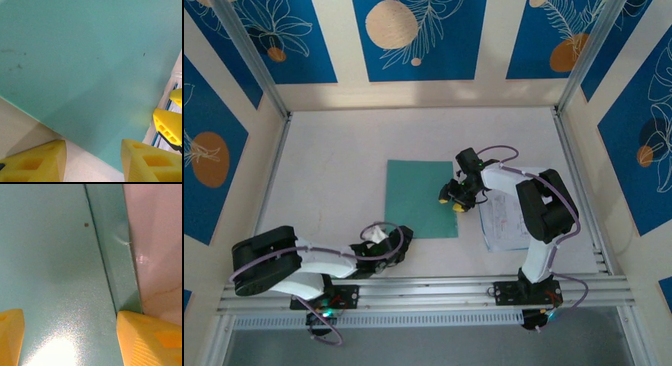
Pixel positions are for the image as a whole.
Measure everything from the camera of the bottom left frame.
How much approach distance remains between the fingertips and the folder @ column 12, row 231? Depth-wise, along the approach, the folder @ column 12, row 231 lies in front of the fingers by 0.022 metres.
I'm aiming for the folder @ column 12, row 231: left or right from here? Horizontally, the folder @ column 12, row 231 is offset from the gripper to the left.
